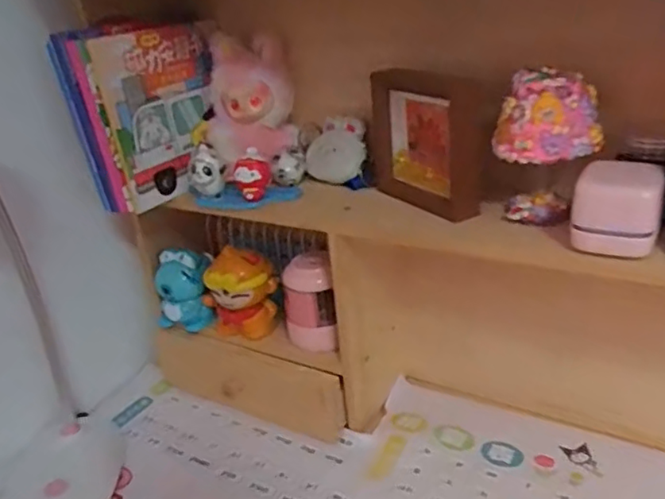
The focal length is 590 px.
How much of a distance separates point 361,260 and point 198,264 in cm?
21.8

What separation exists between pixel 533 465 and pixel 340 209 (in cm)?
33.0

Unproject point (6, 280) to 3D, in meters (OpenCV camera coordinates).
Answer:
(-0.306, 0.029, 0.566)

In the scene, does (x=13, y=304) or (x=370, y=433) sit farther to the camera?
(x=370, y=433)

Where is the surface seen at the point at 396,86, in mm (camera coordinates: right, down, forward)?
(61, -157, 567)

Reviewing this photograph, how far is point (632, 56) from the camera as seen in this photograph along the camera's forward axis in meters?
0.496

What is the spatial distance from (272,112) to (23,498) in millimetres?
468

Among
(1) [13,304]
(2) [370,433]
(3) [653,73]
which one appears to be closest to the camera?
(3) [653,73]

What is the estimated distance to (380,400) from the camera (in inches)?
26.98

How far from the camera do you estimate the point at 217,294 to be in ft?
2.239

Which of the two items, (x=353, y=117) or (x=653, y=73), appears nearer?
(x=653, y=73)

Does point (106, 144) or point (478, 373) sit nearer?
point (106, 144)

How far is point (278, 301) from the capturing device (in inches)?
27.31

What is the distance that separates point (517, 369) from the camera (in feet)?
2.184

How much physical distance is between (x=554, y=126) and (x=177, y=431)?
525 millimetres

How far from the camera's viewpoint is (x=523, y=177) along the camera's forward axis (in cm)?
58.5

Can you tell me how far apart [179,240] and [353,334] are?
0.298m

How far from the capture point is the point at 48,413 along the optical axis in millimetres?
687

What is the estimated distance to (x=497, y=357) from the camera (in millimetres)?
671

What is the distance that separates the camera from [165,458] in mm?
649

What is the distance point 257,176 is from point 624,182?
1.101ft

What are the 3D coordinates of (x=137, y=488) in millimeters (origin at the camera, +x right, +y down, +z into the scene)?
(-201, 247, 620)

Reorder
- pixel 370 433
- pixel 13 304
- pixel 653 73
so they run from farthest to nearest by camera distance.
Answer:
1. pixel 370 433
2. pixel 13 304
3. pixel 653 73
